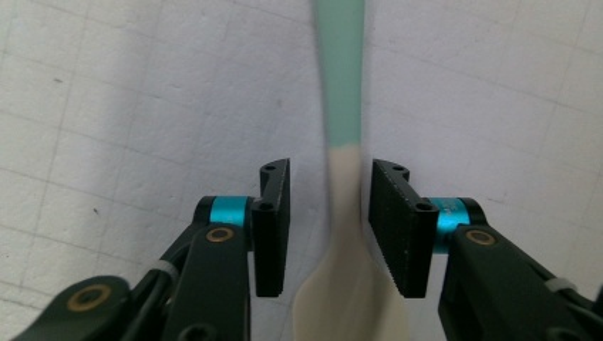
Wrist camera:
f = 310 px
Find the difference in distance from the camera, the spot at (330, 127) versus the spot at (448, 226). (in centimeters) Just the number.
Answer: 3
Give the 3D distance separating the spot at (171, 169) and the spot at (330, 127). (in centimeters) Just the number.
Answer: 6
Give me the range from the camera to the spot at (319, 51). (in centimeters) Just the number.
Answer: 11
Depth estimate for the spot at (195, 159), please. (in centimeters) Just the number.
Answer: 11
What is the depth value of the spot at (171, 169), in centimeters? Just the number.
Answer: 11
How much distance separates the camera from the spot at (330, 159), in centimeters? Just the number.
Answer: 11
So how far is the spot at (448, 226) from the spot at (330, 159), in centimeters? Just the number.
Answer: 5
